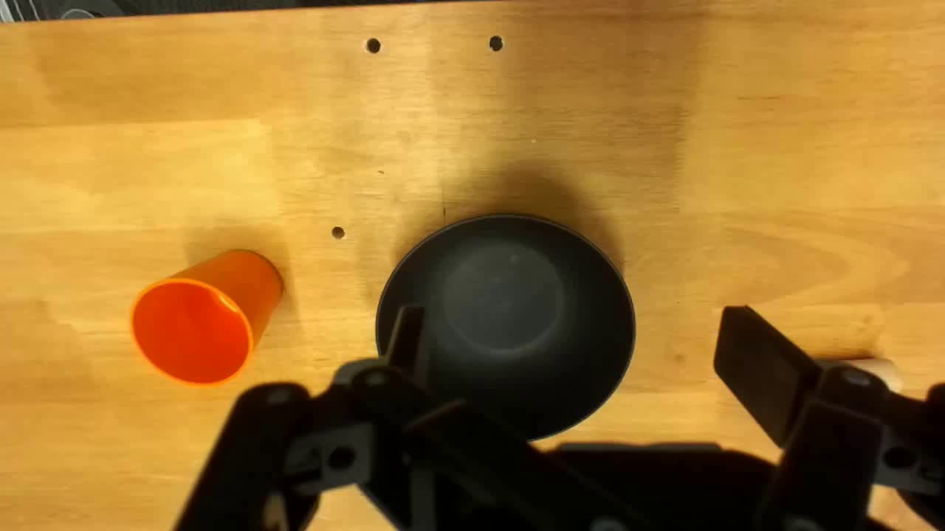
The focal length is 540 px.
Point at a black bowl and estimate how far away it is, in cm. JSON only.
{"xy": [509, 296], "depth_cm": 41.5}
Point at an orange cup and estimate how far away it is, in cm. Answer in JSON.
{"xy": [214, 316], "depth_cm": 40.8}
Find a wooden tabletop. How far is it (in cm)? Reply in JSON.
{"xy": [776, 185], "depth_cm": 38.0}
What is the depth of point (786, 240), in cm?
39.4
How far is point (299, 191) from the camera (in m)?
0.391
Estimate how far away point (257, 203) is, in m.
0.395
